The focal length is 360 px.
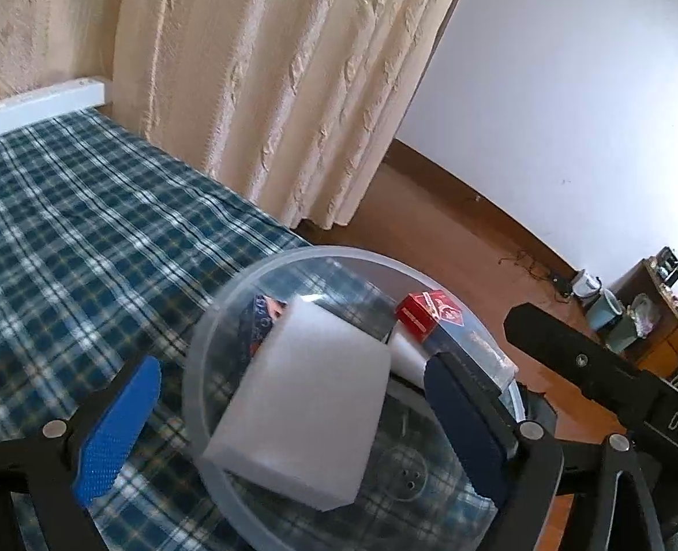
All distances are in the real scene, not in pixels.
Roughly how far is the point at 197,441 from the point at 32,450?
0.090 meters

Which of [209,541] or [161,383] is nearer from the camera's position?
[209,541]

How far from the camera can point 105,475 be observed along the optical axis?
6.0cm

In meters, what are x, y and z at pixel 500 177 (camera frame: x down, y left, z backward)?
(-0.652, -1.140, -2.204)

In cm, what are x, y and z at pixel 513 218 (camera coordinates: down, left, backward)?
(-38.6, -126.7, -230.1)

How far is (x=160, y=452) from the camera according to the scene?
0.146 metres

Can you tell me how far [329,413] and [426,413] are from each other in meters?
0.099

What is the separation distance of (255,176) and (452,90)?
188.5 cm

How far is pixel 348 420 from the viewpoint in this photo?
0.143 metres

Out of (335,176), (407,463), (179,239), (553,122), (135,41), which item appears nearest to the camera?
(407,463)

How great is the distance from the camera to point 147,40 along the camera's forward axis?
280 mm

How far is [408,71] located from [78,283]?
1.223 m

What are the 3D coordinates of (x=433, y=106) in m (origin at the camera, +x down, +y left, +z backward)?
(-1.127, -0.677, -2.149)

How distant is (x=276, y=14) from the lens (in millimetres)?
485

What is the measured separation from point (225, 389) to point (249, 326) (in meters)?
0.040

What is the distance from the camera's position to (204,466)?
0.415 ft

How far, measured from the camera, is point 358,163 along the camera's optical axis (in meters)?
1.299

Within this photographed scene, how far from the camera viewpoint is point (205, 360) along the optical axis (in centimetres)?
15.7

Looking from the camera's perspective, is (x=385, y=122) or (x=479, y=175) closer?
(x=385, y=122)

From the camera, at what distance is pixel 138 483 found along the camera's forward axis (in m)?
0.130

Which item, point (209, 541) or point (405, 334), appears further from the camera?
point (405, 334)

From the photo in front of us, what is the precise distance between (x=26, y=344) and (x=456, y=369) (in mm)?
216

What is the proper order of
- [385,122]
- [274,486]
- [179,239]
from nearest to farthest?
[274,486]
[179,239]
[385,122]
